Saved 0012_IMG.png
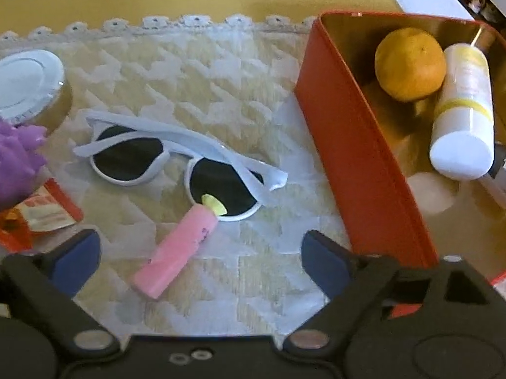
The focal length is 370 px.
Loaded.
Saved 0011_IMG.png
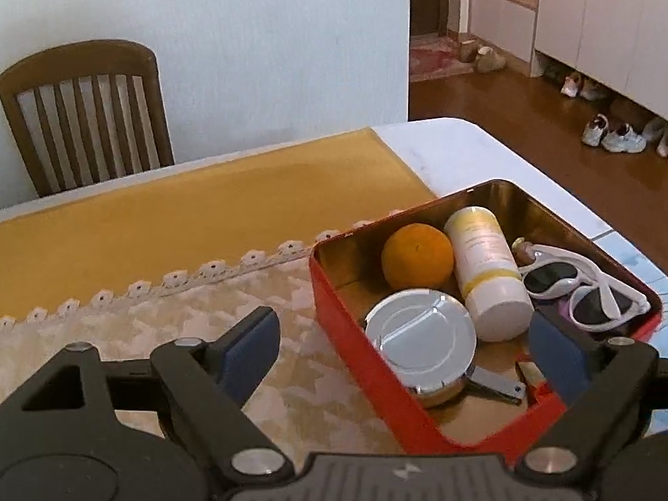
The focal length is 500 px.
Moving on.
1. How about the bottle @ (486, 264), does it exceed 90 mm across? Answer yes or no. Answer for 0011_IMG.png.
no
